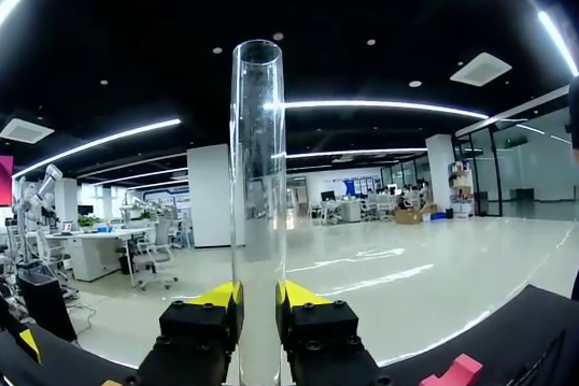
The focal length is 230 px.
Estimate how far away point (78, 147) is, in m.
3.49
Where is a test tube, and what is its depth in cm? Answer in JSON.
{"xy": [256, 122], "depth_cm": 9.0}
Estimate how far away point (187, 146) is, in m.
5.13
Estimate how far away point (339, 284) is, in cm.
241.3
